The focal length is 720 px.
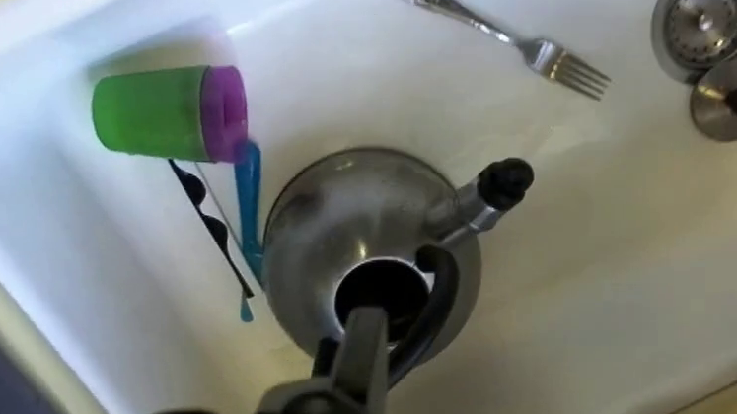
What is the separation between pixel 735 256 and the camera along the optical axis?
69.9cm

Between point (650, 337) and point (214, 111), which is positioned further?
point (650, 337)

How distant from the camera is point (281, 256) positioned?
61.2cm

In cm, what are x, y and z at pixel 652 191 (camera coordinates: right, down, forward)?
(27.5, -1.5, 68.1)

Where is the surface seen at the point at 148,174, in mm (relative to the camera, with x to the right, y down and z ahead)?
(-186, -26, 643)

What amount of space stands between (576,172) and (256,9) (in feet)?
1.043

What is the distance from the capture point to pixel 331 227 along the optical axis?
587 mm

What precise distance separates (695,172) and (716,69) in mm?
98

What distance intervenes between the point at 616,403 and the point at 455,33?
34.8 centimetres

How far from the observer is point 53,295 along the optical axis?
52.6 cm

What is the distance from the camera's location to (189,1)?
60.4 cm

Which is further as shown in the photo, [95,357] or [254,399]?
[254,399]

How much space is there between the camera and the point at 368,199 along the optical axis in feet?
1.962

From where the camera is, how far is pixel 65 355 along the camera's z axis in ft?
1.714

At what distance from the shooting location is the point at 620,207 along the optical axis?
0.684 m

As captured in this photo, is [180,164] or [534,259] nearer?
[180,164]

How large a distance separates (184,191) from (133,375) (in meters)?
0.164
